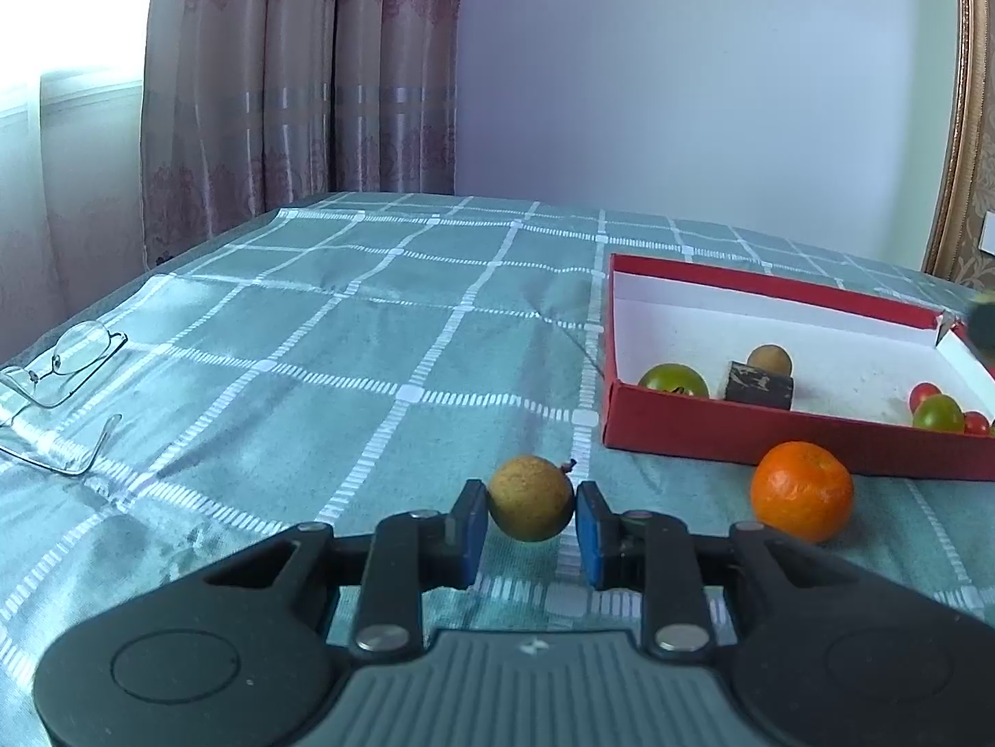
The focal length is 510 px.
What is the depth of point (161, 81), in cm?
51.0
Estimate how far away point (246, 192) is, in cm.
75.0
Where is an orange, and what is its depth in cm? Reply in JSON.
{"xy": [802, 500], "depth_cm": 16.5}
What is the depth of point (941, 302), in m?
0.50
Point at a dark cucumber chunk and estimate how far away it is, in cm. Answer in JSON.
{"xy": [759, 383], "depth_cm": 21.7}
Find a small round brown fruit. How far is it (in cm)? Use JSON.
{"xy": [531, 497], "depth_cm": 14.2}
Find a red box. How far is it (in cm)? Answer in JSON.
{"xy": [808, 437], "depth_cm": 19.9}
